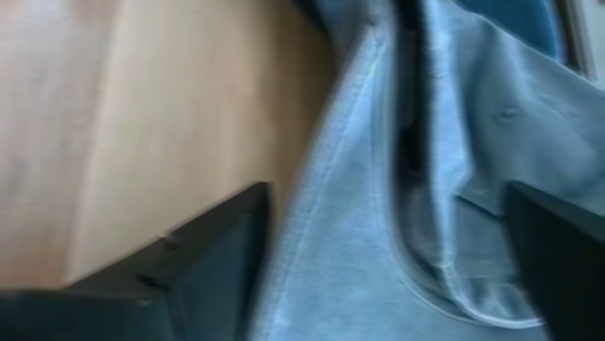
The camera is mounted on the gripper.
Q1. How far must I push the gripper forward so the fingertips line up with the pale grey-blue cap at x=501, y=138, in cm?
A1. That'd be 8.6 cm.

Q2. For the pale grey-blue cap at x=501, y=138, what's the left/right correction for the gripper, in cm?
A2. Best guess: 5.7 cm right.

